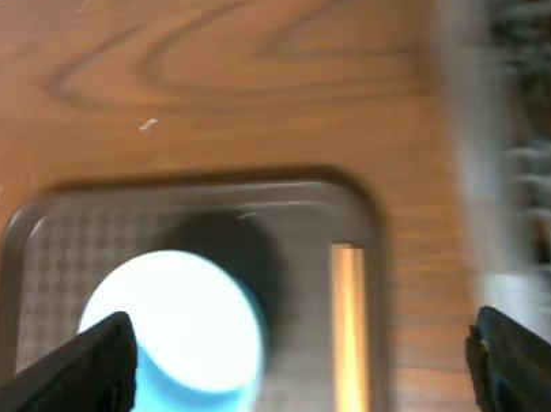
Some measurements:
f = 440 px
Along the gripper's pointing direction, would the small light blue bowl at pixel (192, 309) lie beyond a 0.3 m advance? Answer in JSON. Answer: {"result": false}
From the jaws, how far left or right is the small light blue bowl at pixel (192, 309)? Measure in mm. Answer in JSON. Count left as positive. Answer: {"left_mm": 69}
